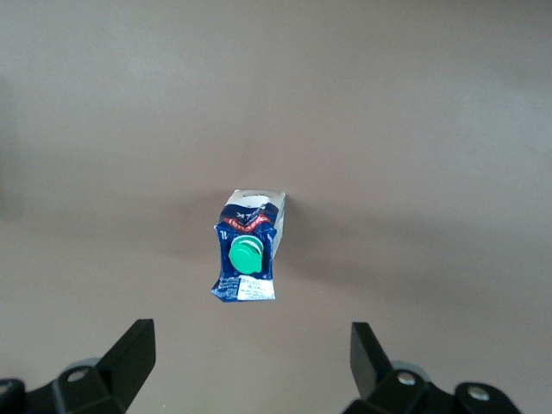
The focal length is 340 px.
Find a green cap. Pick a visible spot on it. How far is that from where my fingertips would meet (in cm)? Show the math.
Where the fingertips would meet: pixel (256, 329), depth ≈ 16.4 cm
Green cap: pixel (246, 250), depth ≈ 30.0 cm
Forward = object depth - fingertip depth = 30.0 - 16.4 = 13.6 cm
Right of the fingertips ≈ -1.8 cm
Down from the fingertips ≈ -2.2 cm
Total distance = √(forward² + right² + down²) = √(13.6² + (-1.8)² + (-2.2)²) = 13.9 cm
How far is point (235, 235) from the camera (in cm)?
31.3
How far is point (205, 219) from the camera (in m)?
0.505
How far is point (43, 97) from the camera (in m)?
0.475
